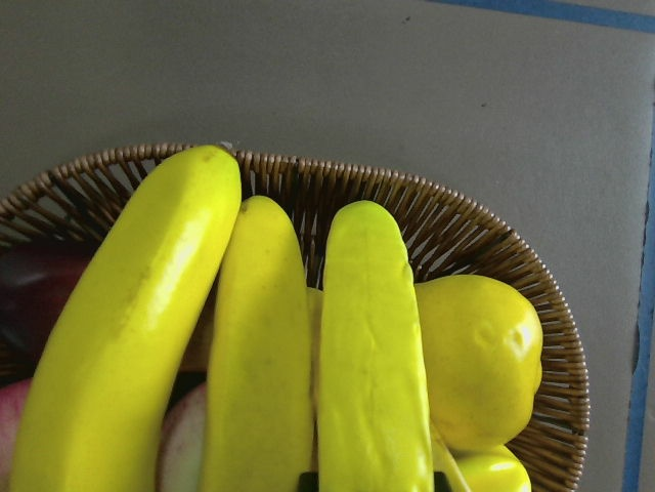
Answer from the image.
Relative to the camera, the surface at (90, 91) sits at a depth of 0.252 metres.
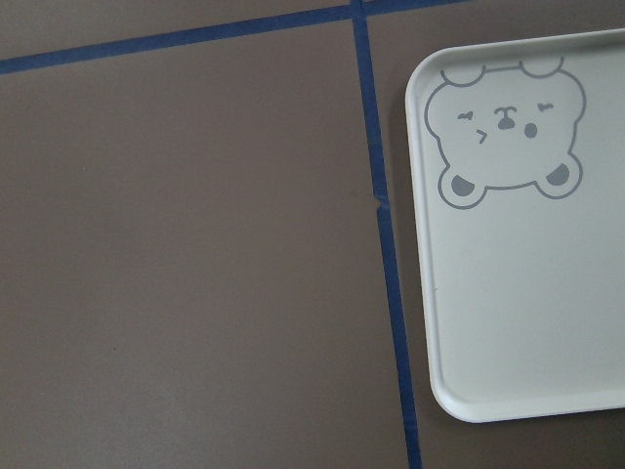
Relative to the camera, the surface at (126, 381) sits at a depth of 0.351 metres.
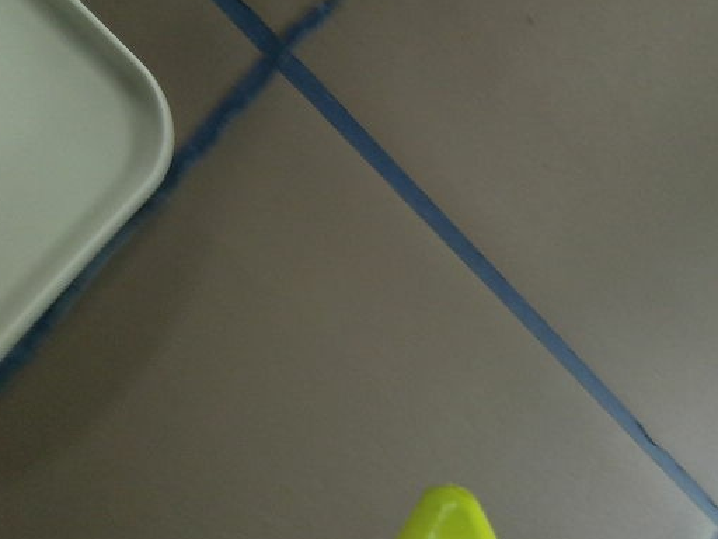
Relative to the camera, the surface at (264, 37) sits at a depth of 0.288 metres.
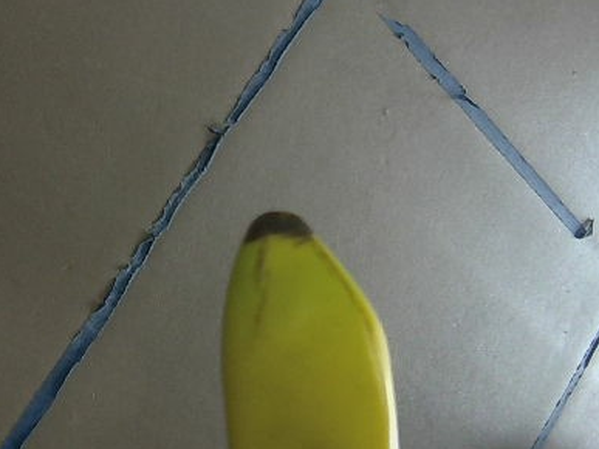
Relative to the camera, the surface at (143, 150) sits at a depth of 0.333 metres.
